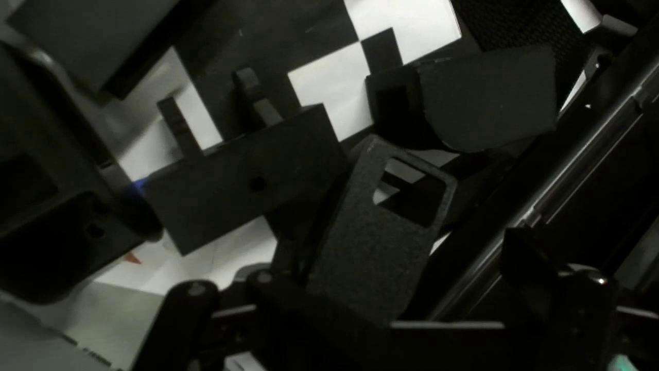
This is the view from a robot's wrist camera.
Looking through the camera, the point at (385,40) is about 199 mm away.
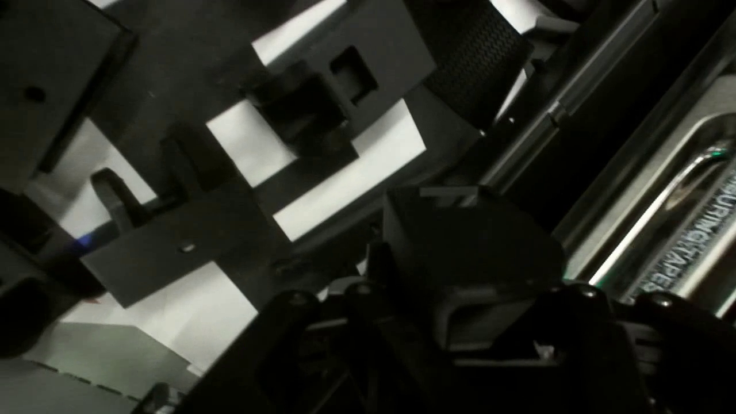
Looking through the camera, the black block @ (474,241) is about 125 mm away.
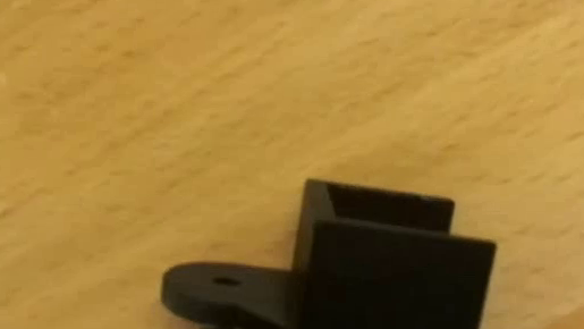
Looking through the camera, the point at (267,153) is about 169 mm away.
